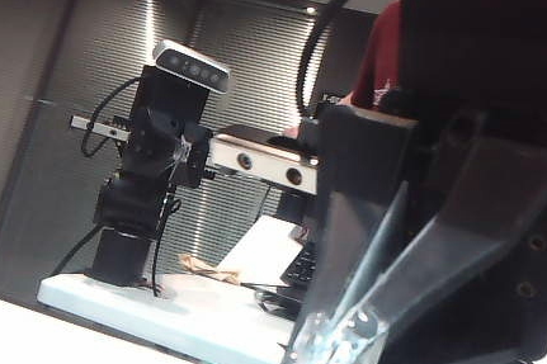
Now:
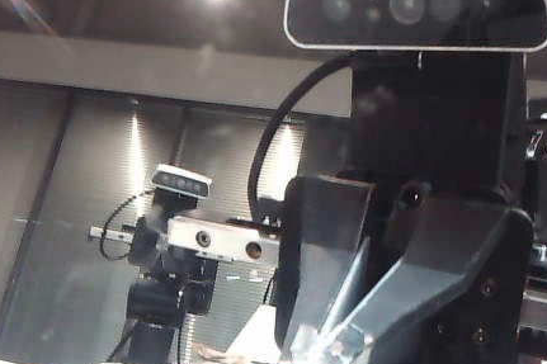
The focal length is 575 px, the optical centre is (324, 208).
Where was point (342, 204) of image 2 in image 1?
moved
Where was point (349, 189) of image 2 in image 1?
moved
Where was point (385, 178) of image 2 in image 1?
moved
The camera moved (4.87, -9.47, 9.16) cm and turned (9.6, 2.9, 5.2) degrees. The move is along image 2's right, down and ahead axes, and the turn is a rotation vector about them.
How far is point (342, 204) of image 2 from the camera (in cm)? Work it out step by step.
Match in image 1: it moved, so can't triangulate
Depth ≈ 14.9 cm
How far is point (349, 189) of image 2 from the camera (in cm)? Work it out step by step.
Match in image 1: it moved, so can't triangulate
Depth ≈ 15.1 cm
